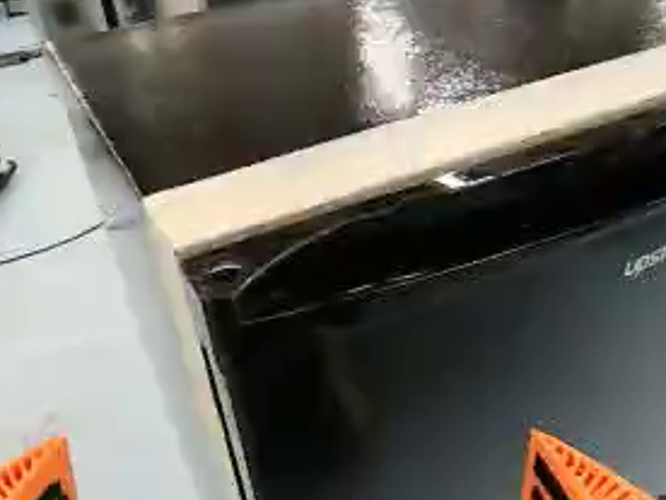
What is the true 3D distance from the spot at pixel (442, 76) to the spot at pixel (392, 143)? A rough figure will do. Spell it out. nine centimetres
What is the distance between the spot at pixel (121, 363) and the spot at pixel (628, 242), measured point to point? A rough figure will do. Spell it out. one hundred twenty-two centimetres
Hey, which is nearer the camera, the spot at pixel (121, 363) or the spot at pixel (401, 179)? the spot at pixel (401, 179)
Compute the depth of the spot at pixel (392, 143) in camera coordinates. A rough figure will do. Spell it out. twenty-five centimetres
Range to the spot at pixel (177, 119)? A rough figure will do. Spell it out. thirty centimetres
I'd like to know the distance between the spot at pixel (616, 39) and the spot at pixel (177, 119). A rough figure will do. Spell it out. twenty-five centimetres
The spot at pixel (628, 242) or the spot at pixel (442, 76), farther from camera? the spot at pixel (442, 76)
